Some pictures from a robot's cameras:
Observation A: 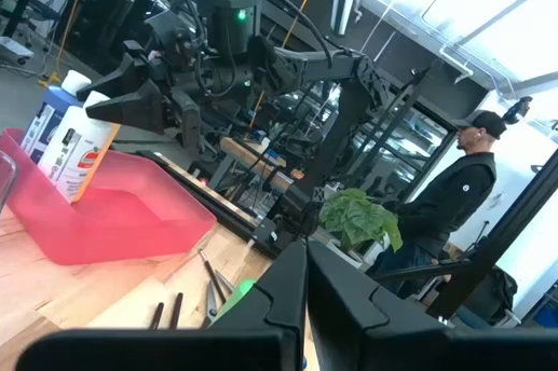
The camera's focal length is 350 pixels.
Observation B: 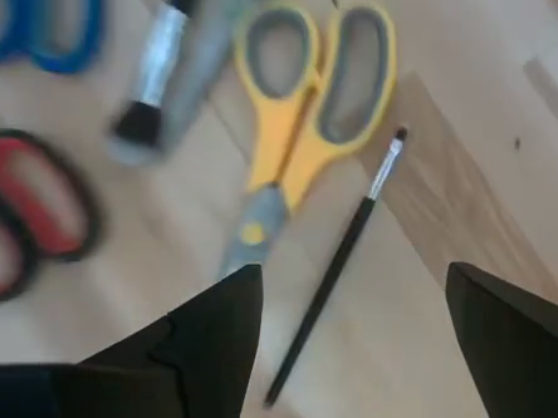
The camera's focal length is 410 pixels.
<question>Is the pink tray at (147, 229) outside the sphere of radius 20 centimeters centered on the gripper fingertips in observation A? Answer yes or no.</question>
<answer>yes</answer>
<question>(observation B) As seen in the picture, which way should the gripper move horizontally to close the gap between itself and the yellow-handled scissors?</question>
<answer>left</answer>
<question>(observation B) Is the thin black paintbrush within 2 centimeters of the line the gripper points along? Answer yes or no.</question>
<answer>no</answer>
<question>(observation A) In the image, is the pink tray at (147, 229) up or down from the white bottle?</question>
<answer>down</answer>
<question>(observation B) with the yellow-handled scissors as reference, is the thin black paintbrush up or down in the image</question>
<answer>down</answer>
